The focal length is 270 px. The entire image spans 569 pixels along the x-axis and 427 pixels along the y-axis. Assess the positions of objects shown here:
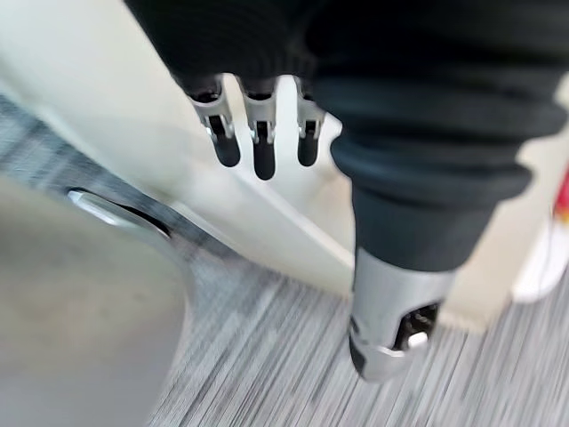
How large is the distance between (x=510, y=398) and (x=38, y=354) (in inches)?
58.12

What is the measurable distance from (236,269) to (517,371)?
124.6cm

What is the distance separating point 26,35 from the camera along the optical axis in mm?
183

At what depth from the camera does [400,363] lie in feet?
0.262

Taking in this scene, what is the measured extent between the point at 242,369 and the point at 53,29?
619 mm

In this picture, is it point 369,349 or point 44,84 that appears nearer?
point 369,349

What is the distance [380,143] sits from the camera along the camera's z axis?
0.182 ft

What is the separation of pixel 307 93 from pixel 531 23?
0.078 meters

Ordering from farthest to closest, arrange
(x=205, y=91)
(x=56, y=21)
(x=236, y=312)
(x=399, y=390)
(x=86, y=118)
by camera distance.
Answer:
(x=399, y=390) > (x=236, y=312) > (x=86, y=118) > (x=56, y=21) > (x=205, y=91)

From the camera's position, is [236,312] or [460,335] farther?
[460,335]

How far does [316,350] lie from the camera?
66.8 cm

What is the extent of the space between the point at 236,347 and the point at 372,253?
1.988ft

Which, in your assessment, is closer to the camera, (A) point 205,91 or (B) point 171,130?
(A) point 205,91

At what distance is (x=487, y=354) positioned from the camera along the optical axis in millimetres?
977

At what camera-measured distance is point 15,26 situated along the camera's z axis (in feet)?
0.590

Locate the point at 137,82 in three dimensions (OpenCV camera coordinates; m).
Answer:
(-0.108, -0.097, 0.189)

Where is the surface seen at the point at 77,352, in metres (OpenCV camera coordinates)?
(-0.122, 0.075, 0.152)

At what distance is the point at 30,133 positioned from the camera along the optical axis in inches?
19.27

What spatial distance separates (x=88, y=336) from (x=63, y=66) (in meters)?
0.189

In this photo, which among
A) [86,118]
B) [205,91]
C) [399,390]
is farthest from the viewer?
[399,390]

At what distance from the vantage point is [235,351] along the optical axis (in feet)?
1.933

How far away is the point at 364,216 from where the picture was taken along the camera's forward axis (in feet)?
0.216

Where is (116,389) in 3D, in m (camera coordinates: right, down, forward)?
(-0.106, 0.102, 0.163)
